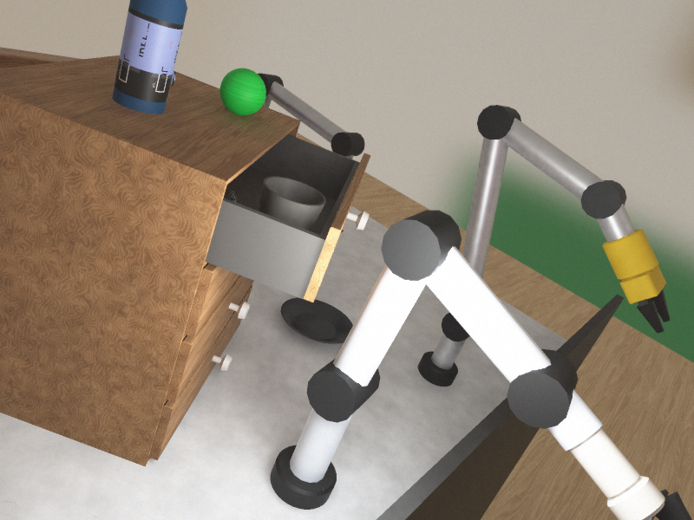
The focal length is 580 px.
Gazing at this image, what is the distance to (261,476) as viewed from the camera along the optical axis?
0.822 meters

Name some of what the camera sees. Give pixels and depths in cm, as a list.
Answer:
- plate [317,320]: 124.2 cm
- ball [243,91]: 81.2 cm

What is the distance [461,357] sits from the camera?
1.330 metres

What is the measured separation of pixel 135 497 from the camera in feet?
2.369

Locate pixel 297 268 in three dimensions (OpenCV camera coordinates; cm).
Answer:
(-5.4, 0.9, 64.0)

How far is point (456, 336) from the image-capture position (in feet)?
3.750

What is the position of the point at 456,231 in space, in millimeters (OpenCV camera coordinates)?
(127, -33, 668)

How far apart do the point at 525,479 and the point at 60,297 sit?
237.2cm

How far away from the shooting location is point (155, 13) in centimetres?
65.4

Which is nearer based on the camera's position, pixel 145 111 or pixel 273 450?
pixel 145 111

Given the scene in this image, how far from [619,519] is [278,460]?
1.433ft

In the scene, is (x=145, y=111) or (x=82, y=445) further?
(x=82, y=445)

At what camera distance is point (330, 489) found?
80.4 cm

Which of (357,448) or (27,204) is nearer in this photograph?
(27,204)

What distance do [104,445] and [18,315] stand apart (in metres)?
0.203

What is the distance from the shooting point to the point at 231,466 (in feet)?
2.684

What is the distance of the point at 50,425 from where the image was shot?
0.760 m

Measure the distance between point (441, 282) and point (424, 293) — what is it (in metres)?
0.934
